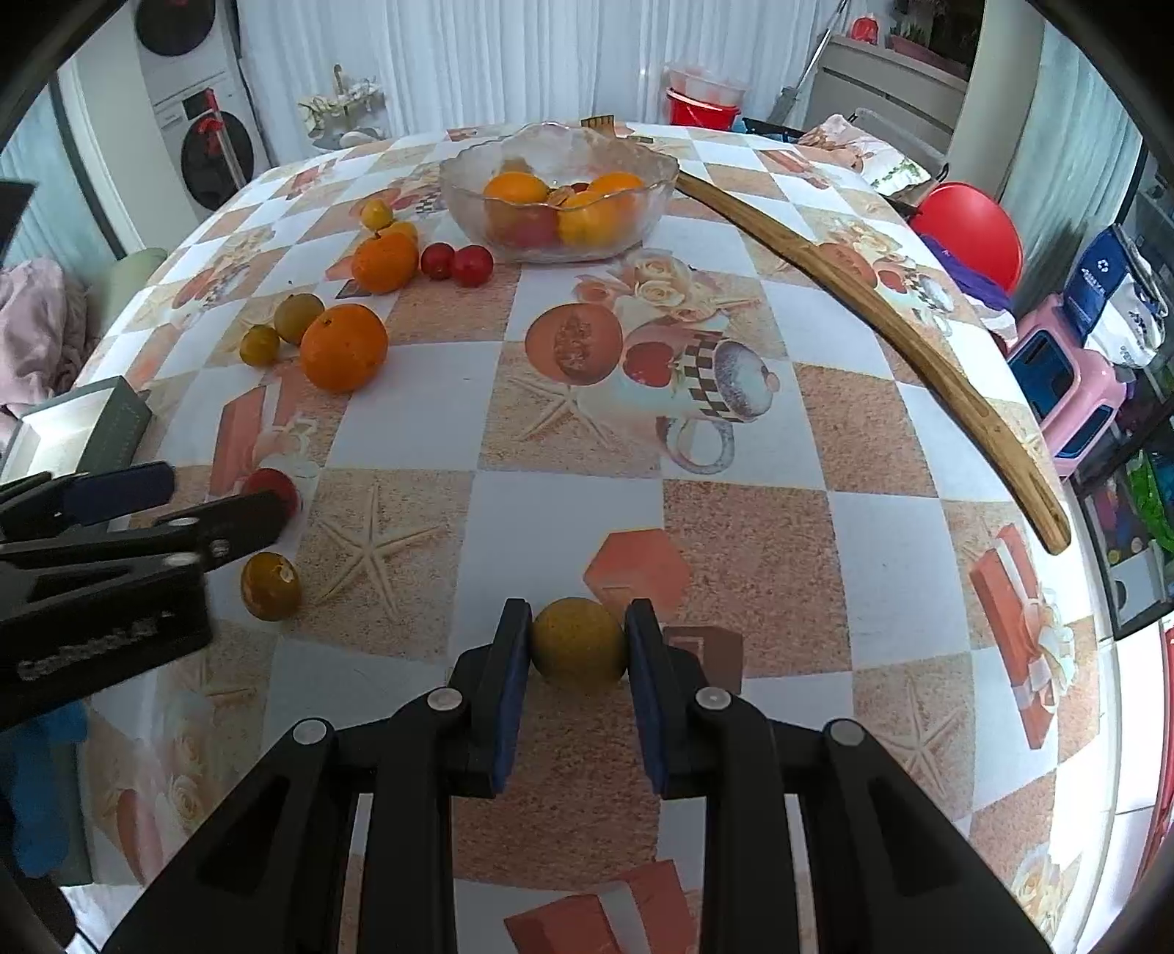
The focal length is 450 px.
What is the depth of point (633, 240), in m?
0.199
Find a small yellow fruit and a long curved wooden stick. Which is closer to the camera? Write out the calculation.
Small yellow fruit: at (580, 641), depth ≈ 10.6 cm
Long curved wooden stick: at (881, 316), depth ≈ 18.6 cm
Comparison: 10.6 < 18.6
Closer: small yellow fruit
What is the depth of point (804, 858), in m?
0.091
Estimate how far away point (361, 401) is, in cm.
17.2
